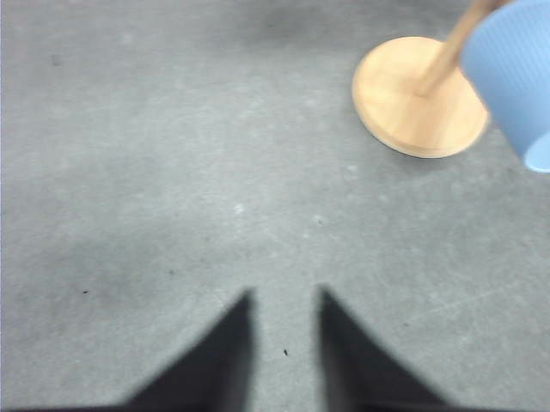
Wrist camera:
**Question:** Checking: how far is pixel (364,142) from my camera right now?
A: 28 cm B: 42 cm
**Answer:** B

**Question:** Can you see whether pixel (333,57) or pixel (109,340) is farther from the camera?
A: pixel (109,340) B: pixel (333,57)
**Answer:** B

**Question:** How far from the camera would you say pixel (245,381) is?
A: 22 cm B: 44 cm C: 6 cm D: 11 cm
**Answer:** D

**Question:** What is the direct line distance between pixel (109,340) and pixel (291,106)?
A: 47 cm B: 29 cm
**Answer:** B

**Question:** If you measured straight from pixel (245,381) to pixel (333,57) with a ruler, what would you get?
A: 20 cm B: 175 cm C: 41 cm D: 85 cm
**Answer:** C

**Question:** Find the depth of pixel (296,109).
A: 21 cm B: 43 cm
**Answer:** B

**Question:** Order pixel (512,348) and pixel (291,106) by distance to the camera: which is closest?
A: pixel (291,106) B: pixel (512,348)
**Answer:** B

